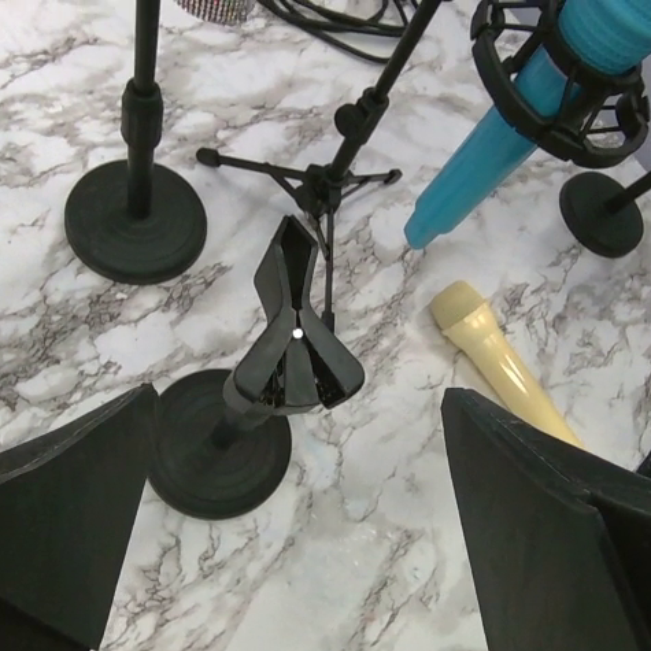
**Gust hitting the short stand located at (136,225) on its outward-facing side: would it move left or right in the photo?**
right

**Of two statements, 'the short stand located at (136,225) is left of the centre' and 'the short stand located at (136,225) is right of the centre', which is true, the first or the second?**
the first

